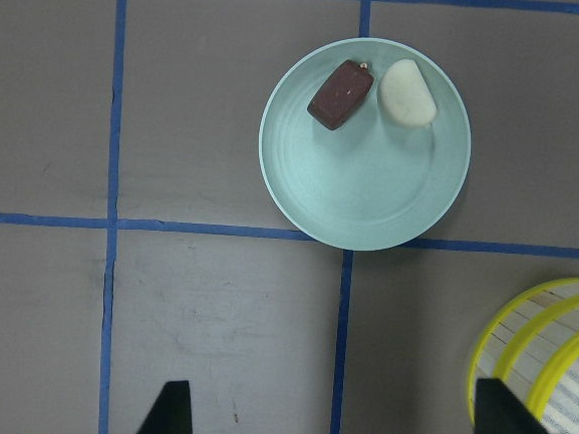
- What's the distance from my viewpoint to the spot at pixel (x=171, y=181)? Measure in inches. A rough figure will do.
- It's about 19 inches away.
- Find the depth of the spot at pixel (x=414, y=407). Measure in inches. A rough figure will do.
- Roughly 19 inches from the viewpoint.
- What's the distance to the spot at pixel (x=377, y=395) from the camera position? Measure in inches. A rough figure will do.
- About 19 inches.
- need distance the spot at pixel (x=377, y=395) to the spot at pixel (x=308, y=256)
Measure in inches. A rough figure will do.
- I'd say 6 inches.
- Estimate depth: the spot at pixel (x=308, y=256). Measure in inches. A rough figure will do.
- The camera is 19 inches from the spot at pixel (x=308, y=256).
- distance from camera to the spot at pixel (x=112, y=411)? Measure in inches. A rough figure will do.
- Roughly 19 inches from the viewpoint.
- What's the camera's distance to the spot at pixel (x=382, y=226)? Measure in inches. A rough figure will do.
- The camera is 18 inches from the spot at pixel (x=382, y=226).
